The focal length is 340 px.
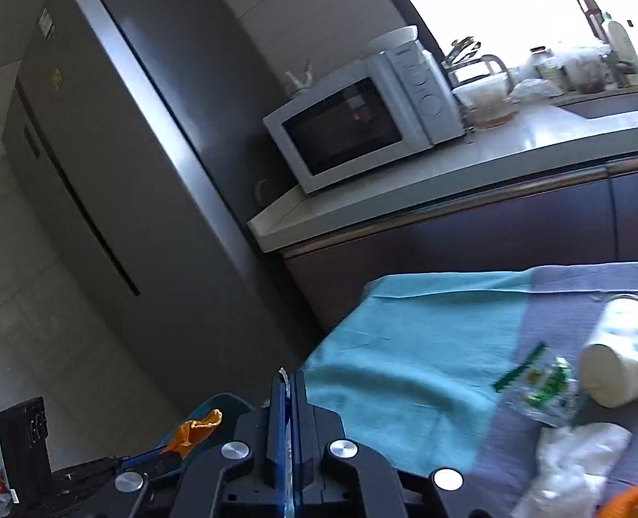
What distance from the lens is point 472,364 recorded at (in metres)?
0.27

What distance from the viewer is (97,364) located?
1.19 metres

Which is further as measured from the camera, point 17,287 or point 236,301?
point 17,287

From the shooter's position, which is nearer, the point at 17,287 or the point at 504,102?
the point at 504,102

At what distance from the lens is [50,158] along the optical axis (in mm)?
823

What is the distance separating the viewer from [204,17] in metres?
0.86

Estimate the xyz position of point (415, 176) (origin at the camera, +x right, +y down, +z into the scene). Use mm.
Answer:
(183, -159, 612)

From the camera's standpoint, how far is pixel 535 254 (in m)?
0.53

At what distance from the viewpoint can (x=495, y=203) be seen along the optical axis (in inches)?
20.68

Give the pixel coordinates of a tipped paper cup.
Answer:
(627, 356)

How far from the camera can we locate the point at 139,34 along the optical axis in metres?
0.63

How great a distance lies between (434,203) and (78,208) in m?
1.04

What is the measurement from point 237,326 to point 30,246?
1.05 metres

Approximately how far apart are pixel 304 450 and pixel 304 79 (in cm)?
106.9

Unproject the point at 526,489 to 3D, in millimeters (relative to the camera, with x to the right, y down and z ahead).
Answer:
(141, 141, 149)

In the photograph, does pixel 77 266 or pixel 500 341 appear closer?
pixel 500 341

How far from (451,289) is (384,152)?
0.47m

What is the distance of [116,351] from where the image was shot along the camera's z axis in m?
1.29
